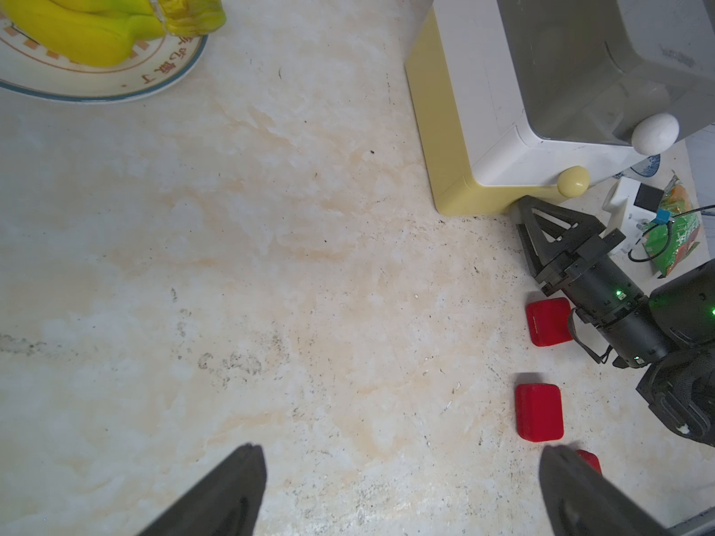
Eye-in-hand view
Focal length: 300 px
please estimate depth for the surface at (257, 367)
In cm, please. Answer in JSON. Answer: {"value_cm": 26.2}
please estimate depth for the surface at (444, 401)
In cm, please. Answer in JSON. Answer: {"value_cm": 30.4}
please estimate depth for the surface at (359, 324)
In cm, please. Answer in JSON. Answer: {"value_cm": 29.5}
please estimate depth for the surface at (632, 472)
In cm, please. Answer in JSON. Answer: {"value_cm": 36.3}
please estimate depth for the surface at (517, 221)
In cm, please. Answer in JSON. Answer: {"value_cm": 33.3}
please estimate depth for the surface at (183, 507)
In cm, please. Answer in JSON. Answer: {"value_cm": 7.2}
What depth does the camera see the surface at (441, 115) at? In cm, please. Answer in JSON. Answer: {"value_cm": 32.0}
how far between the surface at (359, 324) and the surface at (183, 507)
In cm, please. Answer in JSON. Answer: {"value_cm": 22.7}
